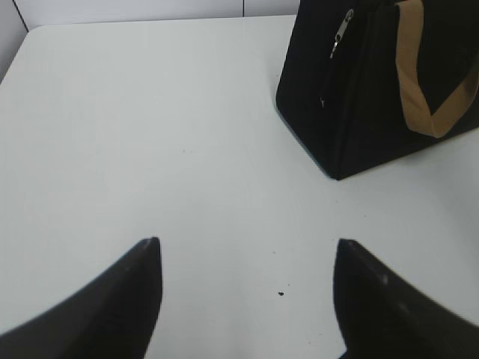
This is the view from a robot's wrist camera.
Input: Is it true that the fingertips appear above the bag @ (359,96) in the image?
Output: no
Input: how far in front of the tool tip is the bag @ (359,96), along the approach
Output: 0.245 m
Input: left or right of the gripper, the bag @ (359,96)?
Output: right
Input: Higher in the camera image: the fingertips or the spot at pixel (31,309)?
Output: the fingertips
